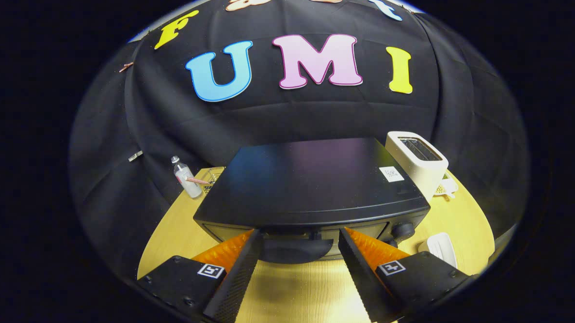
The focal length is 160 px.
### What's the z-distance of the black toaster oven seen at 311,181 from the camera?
19.7 centimeters

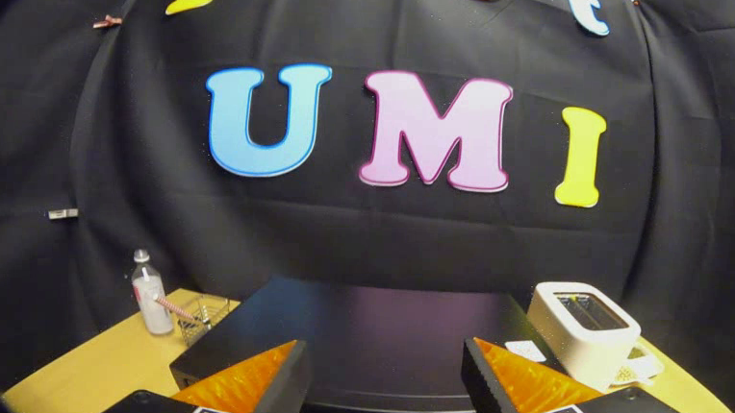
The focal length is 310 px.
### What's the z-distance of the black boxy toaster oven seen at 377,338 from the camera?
26.2 centimeters

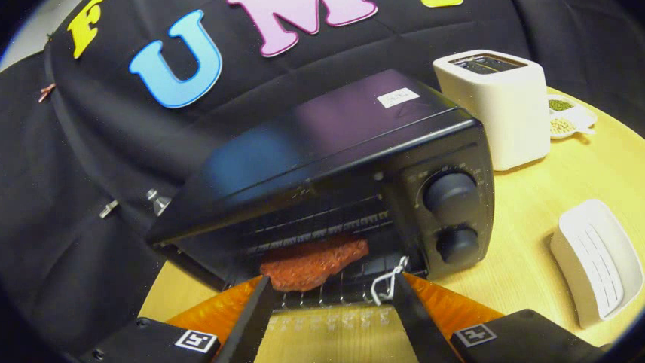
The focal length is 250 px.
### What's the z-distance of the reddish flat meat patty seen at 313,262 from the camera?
22.9 centimeters

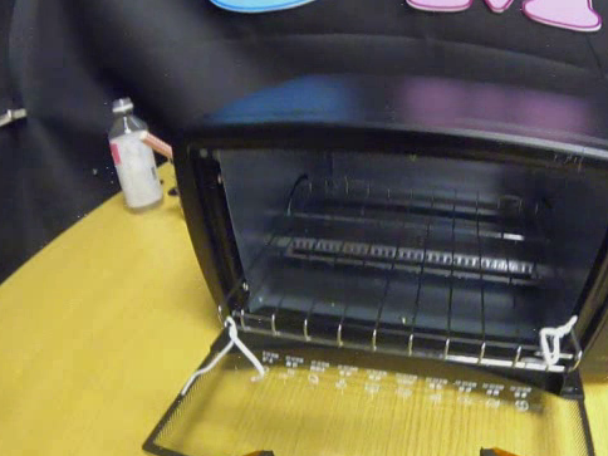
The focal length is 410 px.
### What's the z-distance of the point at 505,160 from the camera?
18.0 centimeters

